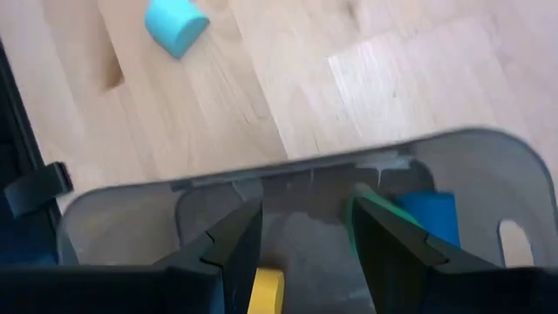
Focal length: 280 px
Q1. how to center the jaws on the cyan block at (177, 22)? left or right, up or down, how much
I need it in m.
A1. 0.078 left / 0.075 up

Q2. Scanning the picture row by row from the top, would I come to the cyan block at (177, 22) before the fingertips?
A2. yes

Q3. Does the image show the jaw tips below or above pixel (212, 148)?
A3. below

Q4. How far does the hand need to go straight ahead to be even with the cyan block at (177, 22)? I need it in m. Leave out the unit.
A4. 0.108

